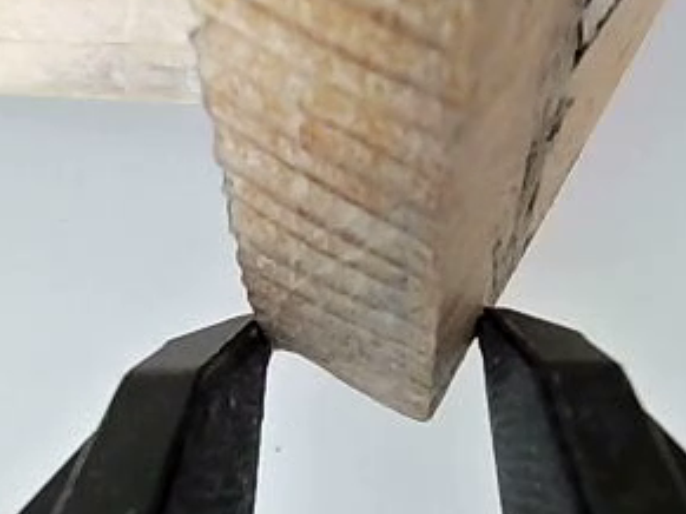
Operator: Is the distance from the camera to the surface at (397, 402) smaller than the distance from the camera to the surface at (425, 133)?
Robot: No
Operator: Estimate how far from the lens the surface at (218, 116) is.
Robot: 7 centimeters
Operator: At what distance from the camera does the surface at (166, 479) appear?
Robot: 6 centimeters
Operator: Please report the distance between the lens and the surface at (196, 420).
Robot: 7 centimeters
